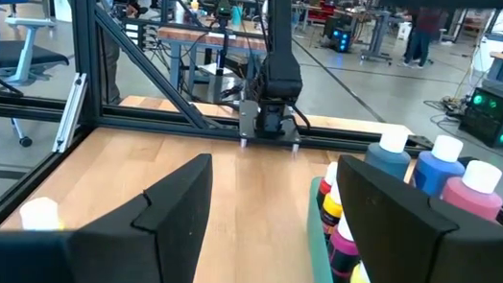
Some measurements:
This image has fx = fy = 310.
For the fingers to line up with the teal tray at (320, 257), the hand should shift 0.066 m right.
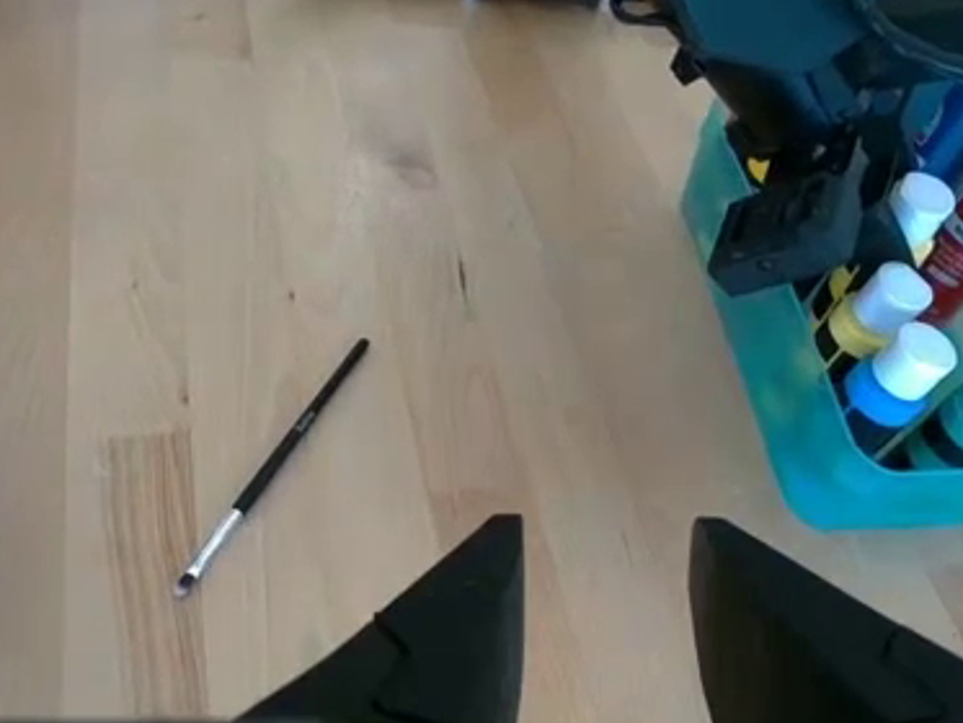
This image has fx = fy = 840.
For the fingers to line up with the teal tray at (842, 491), the hand should shift 0.126 m right.
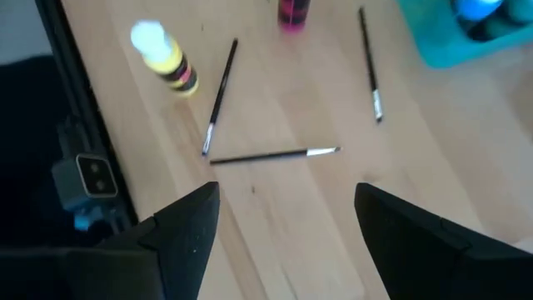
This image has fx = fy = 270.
For the fingers to line up with the teal tray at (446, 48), the hand should shift 0.171 m right.
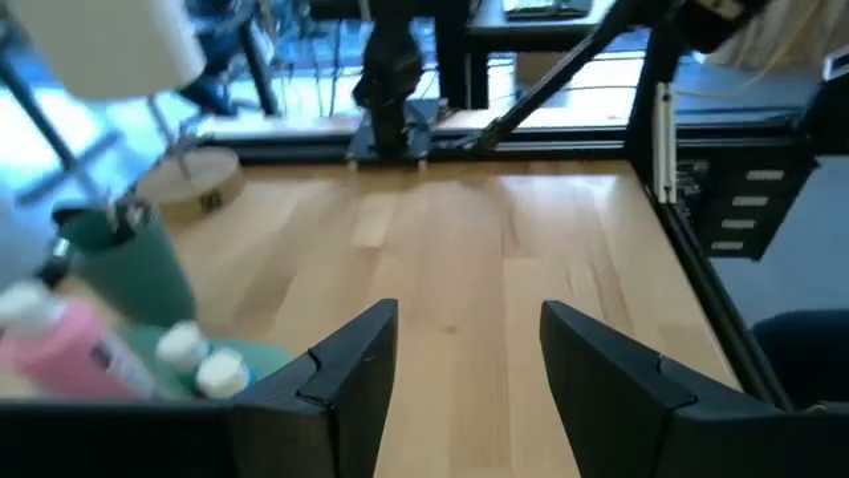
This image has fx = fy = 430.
For the fingers to line up with the white cap at (222, 377), the hand should shift 0.144 m left.
